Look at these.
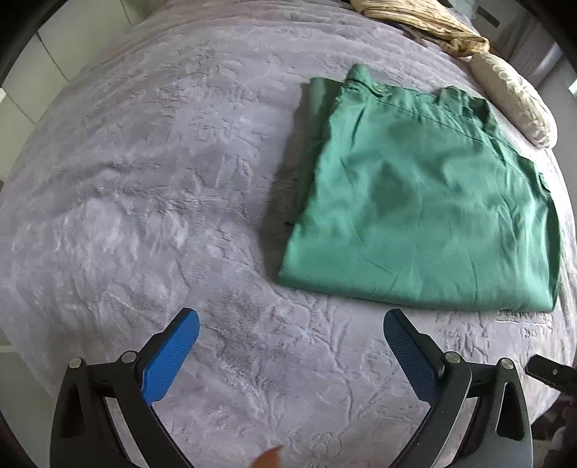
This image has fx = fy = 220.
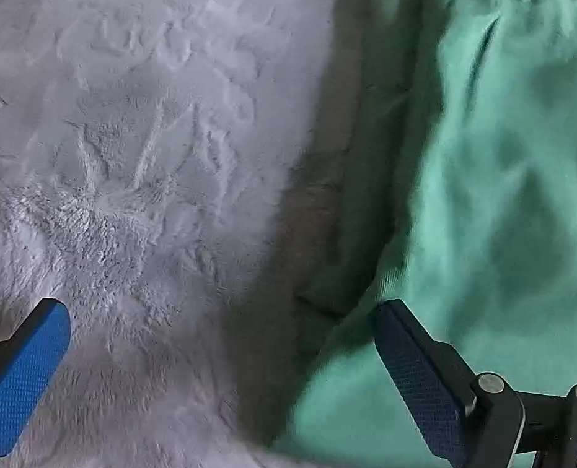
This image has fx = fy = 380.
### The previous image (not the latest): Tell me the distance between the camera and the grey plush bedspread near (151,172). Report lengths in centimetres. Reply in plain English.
The grey plush bedspread near (151,172) is at a depth of 20.9 cm.

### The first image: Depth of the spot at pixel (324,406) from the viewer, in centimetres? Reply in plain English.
The camera is separated from the spot at pixel (324,406) by 16.1 cm.

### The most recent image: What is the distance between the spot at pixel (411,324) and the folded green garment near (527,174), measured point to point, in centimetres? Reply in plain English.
Taking depth into account, the spot at pixel (411,324) and the folded green garment near (527,174) are 10.4 cm apart.

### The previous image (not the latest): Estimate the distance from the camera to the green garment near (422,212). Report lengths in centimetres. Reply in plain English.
In camera coordinates, the green garment near (422,212) has a depth of 20.9 cm.

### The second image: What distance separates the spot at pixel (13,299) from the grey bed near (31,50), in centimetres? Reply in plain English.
The actual distance between the spot at pixel (13,299) and the grey bed near (31,50) is close to 11.2 cm.

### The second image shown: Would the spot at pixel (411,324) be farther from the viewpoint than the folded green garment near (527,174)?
No

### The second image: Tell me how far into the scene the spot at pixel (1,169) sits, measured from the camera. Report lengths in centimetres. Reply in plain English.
Measured from the camera, the spot at pixel (1,169) is 12.3 cm away.

